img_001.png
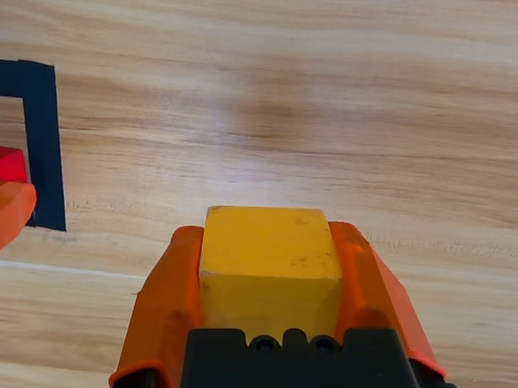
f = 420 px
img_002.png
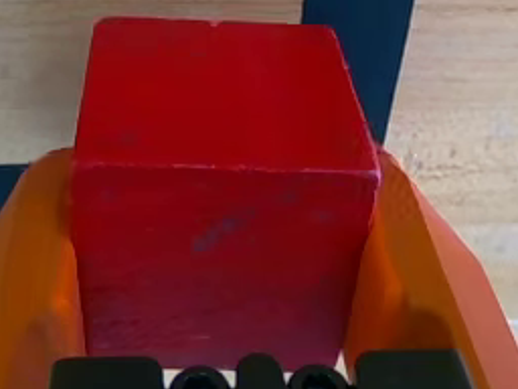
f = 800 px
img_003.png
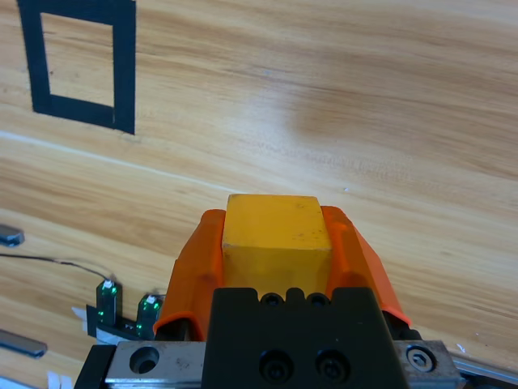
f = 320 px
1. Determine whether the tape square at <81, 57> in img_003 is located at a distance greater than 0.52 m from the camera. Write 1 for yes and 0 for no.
0
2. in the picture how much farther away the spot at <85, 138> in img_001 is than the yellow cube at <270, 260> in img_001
0.122 m
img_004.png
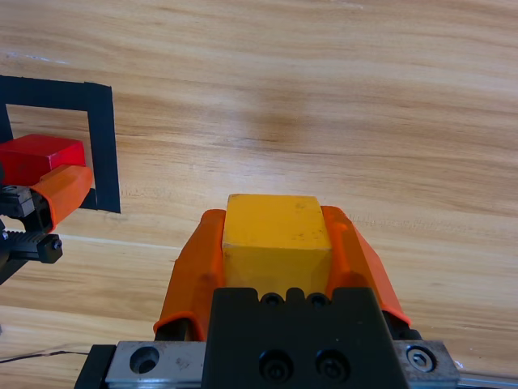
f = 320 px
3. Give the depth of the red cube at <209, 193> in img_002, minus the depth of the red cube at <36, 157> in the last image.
-0.101 m
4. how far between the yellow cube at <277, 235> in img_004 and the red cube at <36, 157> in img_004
0.179 m
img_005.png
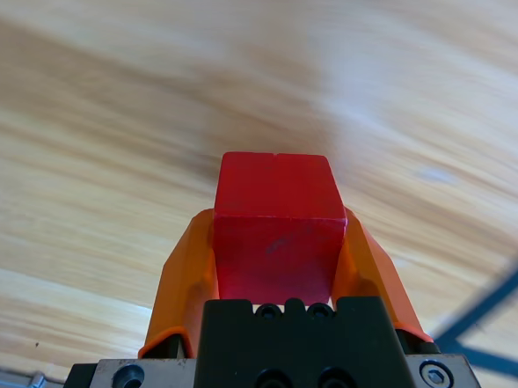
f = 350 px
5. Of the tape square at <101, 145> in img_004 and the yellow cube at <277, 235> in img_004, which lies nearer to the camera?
the yellow cube
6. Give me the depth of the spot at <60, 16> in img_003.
0.247 m
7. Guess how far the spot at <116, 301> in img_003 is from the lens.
0.360 m
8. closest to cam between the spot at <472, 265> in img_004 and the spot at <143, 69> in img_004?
the spot at <143, 69> in img_004
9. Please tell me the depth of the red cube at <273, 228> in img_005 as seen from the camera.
0.105 m
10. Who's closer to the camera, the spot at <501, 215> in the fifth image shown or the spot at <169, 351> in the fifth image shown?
the spot at <169, 351> in the fifth image shown
